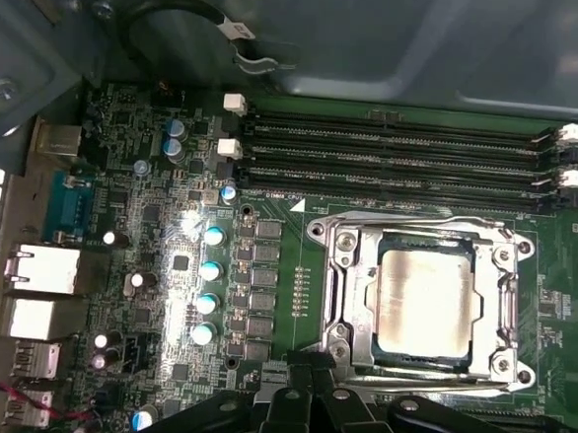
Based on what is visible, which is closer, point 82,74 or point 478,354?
point 82,74

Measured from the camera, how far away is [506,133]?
18.5 centimetres

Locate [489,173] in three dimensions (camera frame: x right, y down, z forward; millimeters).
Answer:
(94, -20, 182)

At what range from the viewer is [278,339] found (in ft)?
0.561

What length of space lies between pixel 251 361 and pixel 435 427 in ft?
0.291

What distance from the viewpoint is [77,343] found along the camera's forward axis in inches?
6.50

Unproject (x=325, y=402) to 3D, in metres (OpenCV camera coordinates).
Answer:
(0.011, 0.053, 0.111)

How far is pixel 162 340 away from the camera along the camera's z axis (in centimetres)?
17.0

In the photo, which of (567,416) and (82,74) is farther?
(567,416)

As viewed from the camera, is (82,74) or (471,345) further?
(471,345)

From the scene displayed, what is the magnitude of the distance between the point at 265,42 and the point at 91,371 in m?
0.155

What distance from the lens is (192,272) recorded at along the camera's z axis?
175 mm

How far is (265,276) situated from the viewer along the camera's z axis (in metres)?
0.169

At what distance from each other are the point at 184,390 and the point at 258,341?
0.038m

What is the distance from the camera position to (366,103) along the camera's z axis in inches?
7.40

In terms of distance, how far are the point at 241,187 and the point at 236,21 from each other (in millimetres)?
69

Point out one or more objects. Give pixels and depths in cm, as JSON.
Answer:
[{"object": "cpu", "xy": [427, 301], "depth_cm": 16.7}, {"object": "green motherboard", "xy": [168, 273], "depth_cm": 17.4}]

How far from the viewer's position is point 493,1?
0.395ft
